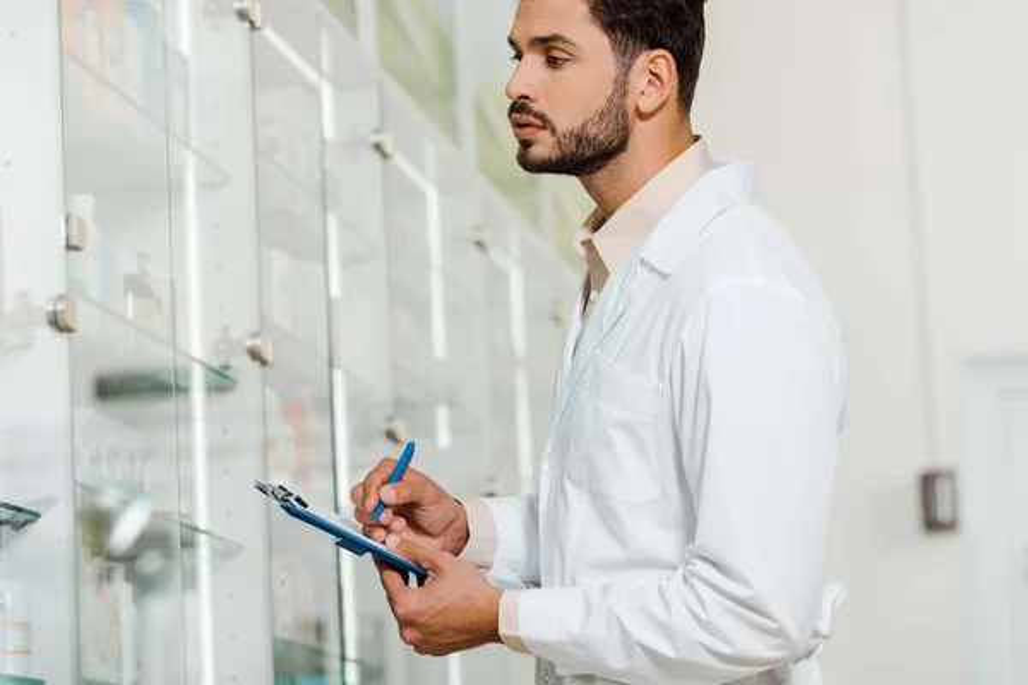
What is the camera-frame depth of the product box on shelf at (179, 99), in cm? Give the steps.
Opposite edges: (177, 48), (180, 137)
Actual span parallel to the image plane ≈ 13.5 cm
Span in the image = sqrt((180 - 177)^2 + (137 - 48)^2) = 89 px
Focal length ≈ 2560 px
Depth = focal length * actual span / span in the image = 2560 * 13.5 / 89 = 388.3 cm
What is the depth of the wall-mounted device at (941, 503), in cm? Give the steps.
Opposite edges: (938, 469), (940, 531)
Actual span parallel to the image plane ≈ 17.8 cm
Span in the image = sqrt((940 - 938)^2 + (531 - 469)^2) = 62 px
Depth = focal length * actual span / span in the image = 2560 * 17.8 / 62 = 735.0 cm
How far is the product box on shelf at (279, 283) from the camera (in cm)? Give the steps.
Opposite edges: (276, 247), (278, 325)
Actual span parallel to the image plane ≈ 13.2 cm
Span in the image = sqrt((278 - 276)^2 + (325 - 247)^2) = 78 px
Depth = focal length * actual span / span in the image = 2560 * 13.2 / 78 = 433.2 cm
